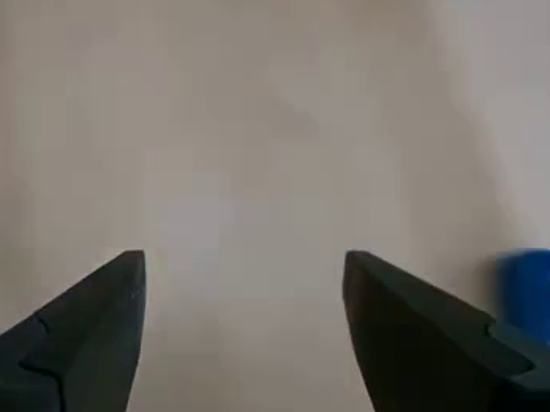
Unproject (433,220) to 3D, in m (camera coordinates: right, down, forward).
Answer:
(0.060, 0.005, 0.210)

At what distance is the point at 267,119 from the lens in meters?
0.198

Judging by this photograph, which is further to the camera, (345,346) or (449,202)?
(449,202)

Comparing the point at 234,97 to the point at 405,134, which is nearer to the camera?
the point at 234,97

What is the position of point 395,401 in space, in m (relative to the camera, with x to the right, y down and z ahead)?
(0.019, 0.032, 0.089)

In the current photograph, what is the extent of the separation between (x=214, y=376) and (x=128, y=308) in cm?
8.8

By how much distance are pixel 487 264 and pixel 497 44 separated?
10.4cm

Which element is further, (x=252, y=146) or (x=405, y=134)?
(x=405, y=134)

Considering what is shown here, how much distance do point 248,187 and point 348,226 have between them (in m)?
0.040

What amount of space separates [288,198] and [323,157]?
0.023 m

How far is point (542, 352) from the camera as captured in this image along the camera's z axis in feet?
0.235

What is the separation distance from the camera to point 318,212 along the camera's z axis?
19.5cm

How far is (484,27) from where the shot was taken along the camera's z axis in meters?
0.248

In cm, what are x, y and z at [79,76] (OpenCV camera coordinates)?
(-7.1, -4.7, 17.8)

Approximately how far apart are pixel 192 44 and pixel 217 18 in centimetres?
1.7

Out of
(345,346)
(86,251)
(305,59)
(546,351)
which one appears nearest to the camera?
(546,351)

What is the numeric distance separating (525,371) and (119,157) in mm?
142

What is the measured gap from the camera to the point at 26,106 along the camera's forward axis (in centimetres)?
16.8

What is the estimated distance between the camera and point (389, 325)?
89 millimetres

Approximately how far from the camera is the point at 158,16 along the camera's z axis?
19.5cm

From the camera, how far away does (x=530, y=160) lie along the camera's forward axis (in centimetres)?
23.5

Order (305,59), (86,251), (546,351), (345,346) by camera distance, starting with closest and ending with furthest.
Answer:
(546,351) < (86,251) < (345,346) < (305,59)

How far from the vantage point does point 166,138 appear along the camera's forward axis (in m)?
0.183
